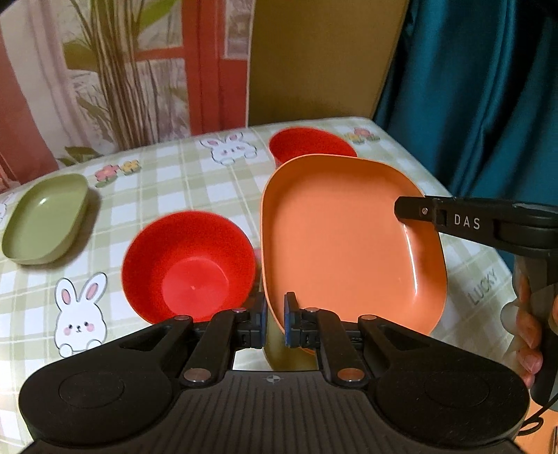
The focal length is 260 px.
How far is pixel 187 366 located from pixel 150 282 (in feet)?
0.584

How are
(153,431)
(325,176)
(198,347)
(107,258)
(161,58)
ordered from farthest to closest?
(161,58) → (107,258) → (325,176) → (198,347) → (153,431)

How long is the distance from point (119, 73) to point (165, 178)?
7.85 inches

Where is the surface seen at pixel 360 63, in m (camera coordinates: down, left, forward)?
(-0.350, -0.182, 0.422)

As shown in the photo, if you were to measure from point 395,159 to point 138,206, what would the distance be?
414mm

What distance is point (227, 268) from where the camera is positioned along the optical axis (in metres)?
0.242

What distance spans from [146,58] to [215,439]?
0.436 metres

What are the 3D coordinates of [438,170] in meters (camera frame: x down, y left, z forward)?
(-0.140, -0.371, 0.472)

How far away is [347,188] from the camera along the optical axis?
0.675ft

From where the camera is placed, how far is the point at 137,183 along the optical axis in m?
0.321

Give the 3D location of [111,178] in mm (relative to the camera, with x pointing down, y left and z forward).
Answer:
(-83, 239, 325)

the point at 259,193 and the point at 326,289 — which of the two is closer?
the point at 326,289

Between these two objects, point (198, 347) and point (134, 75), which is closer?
point (198, 347)

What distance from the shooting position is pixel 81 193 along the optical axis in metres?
0.280

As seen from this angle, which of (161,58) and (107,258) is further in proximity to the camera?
(161,58)

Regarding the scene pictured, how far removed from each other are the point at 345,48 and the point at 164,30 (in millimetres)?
334

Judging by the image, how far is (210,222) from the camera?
0.237m

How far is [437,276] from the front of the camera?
6.76 inches

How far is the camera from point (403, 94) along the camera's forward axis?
1.462ft

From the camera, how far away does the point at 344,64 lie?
423 mm

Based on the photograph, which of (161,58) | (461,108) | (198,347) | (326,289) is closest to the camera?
(198,347)

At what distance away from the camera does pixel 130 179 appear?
32.6 centimetres

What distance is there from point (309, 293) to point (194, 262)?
5.03 inches
